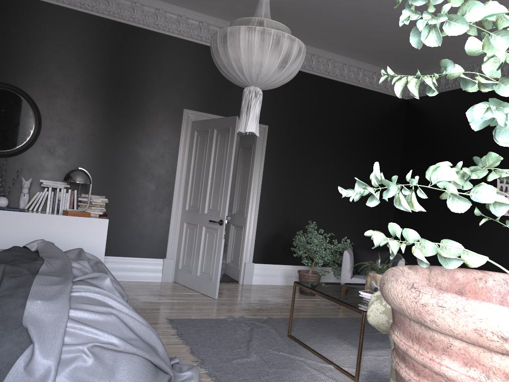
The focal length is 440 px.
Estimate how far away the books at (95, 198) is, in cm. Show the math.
Opposite edges: (79, 197), (108, 200)
Actual size ≈ 37.8 cm
Size in the image = √((108 − 79)² + (200 − 197)²) = 29 px
Distance = focal length × actual size ÷ size in the image = 440 × 37.8 ÷ 29 = 573.5 cm
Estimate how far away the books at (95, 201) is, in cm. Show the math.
Opposite edges: (78, 199), (108, 201)
Actual size ≈ 38.5 cm
Size in the image = √((108 − 78)² + (201 − 199)²) = 30 px
Distance = focal length × actual size ÷ size in the image = 440 × 38.5 ÷ 30 = 564.7 cm
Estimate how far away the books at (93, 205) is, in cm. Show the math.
Opposite edges: (78, 204), (105, 205)
Actual size ≈ 35.3 cm
Size in the image = √((105 − 78)² + (205 − 204)²) = 27 px
Distance = focal length × actual size ÷ size in the image = 440 × 35.3 ÷ 27 = 575.3 cm
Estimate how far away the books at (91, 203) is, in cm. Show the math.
Opposite edges: (78, 203), (105, 204)
Actual size ≈ 34.8 cm
Size in the image = √((105 − 78)² + (204 − 203)²) = 27 px
Distance = focal length × actual size ÷ size in the image = 440 × 34.8 ÷ 27 = 567.1 cm
